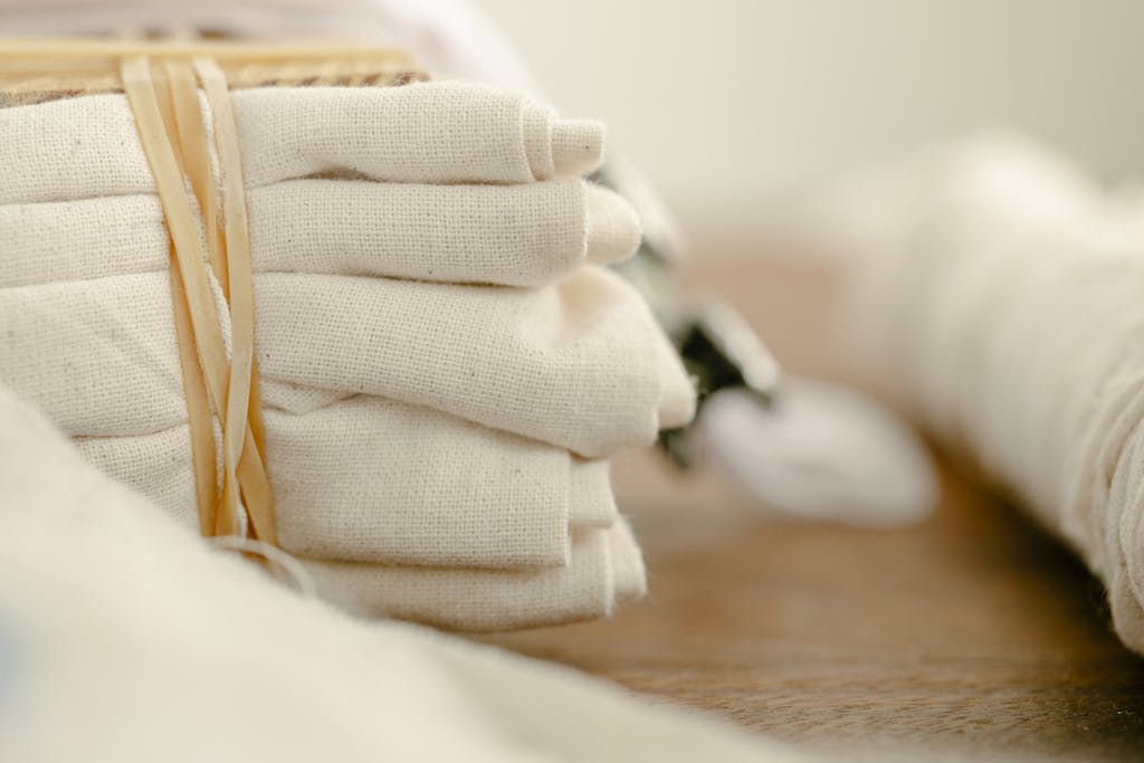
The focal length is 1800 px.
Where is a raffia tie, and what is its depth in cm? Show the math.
Position in the image: (192, 283)
Edges: (175, 59), (244, 533)
Span in the image = √((244 − 175)² + (533 − 59)²) = 479 px
Real span ≈ 7.5 cm
Distance = focal length × real span / span in the image = 1800 × 7.5 / 479 = 28.2 cm
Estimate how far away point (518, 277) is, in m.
0.282
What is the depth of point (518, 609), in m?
0.292
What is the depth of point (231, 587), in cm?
24.2
